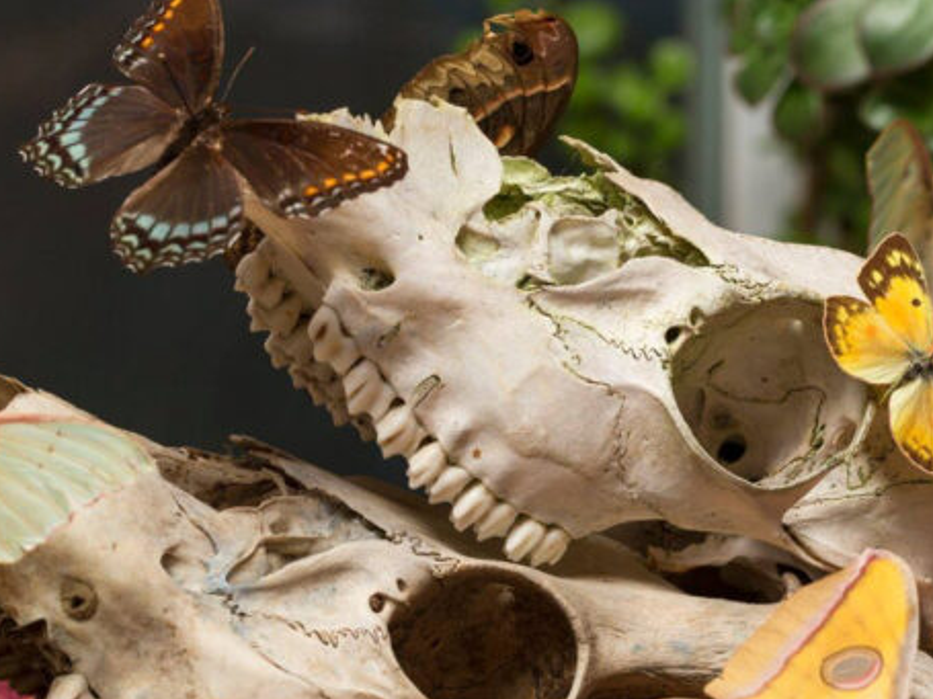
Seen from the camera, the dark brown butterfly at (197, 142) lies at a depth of 67 cm.
